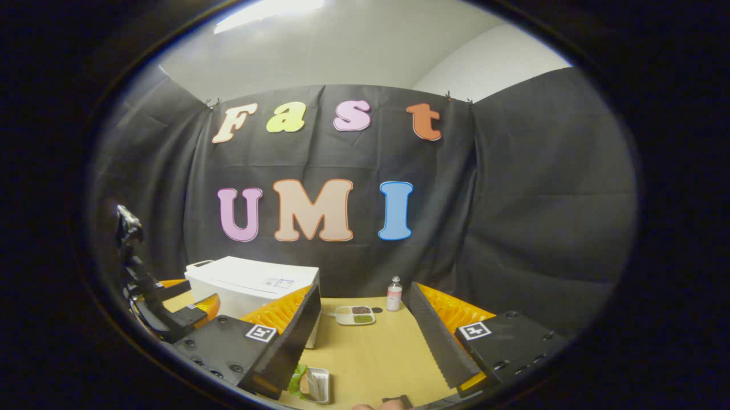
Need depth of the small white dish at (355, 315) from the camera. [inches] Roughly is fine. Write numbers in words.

twenty-five inches

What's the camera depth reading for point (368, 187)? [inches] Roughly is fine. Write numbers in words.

thirty-three inches

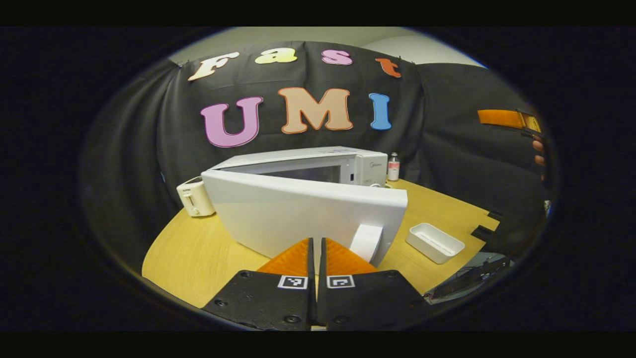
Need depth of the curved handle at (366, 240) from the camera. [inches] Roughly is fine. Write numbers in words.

five inches

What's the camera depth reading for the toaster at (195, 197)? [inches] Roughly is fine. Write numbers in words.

seventeen inches

